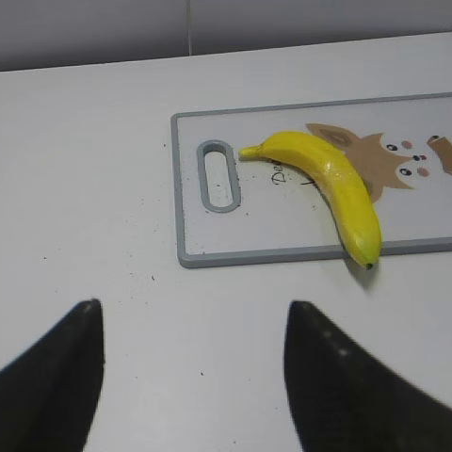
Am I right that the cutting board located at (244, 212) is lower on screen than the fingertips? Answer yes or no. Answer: no
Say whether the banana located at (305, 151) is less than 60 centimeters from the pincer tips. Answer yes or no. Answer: yes
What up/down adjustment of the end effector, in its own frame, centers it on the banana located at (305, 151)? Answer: 1.4 inches down
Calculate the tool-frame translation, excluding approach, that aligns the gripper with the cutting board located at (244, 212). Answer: 2.1 inches right and 3.5 inches down
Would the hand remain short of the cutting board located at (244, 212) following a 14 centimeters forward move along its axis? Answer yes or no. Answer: yes
